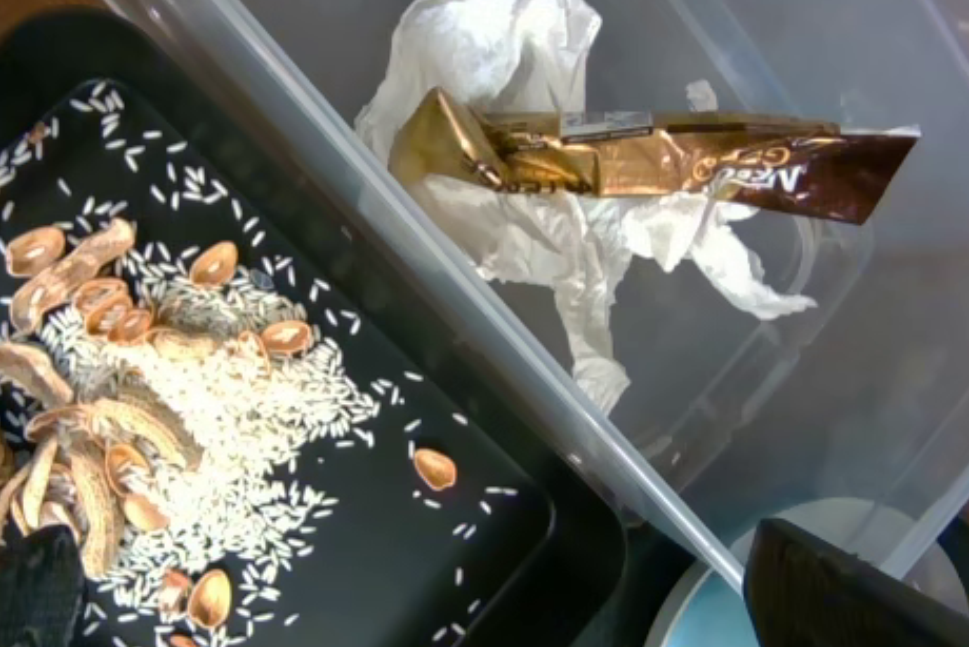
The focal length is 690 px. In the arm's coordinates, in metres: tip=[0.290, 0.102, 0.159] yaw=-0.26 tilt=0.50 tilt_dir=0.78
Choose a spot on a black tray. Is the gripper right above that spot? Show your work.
Black tray: pixel (373, 593)
Going straight down, the gripper lands at: (297, 395)
Offset right in the picture ≈ 0.031 m
Offset up in the picture ≈ -0.081 m
Picture right, in the arm's axes = (cos(yaw), sin(yaw)) = (cos(-0.26), sin(-0.26)) = (0.966, -0.257)
Picture up, in the arm's axes = (-sin(yaw), cos(yaw)) = (0.257, 0.966)
Move = offset right × picture right + offset up × picture up = 0.031 × (0.966, -0.257) + (-0.081) × (0.257, 0.966) = (0.009, -0.086) m
Target = tip + move = (0.290, 0.102) + (0.009, -0.086) = (0.299, 0.016) m
Length of the move = √(0.009² + (-0.086)²) = 0.086 m
Lined up (within 0.02 m)? 0.086 ≥ 0.02, so no
